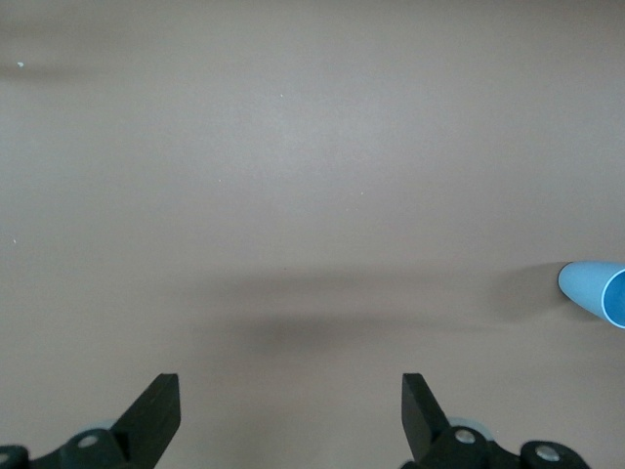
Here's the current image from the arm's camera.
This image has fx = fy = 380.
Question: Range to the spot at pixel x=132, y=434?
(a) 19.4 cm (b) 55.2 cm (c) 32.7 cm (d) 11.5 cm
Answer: (d)

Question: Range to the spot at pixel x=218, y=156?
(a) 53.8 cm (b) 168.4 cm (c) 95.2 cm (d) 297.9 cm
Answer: (a)

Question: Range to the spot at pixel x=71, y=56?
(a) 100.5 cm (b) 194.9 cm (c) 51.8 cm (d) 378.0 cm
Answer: (c)

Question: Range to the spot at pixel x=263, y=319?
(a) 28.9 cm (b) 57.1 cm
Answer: (b)

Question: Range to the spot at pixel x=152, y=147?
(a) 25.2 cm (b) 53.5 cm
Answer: (b)

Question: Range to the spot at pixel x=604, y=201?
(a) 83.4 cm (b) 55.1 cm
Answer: (b)

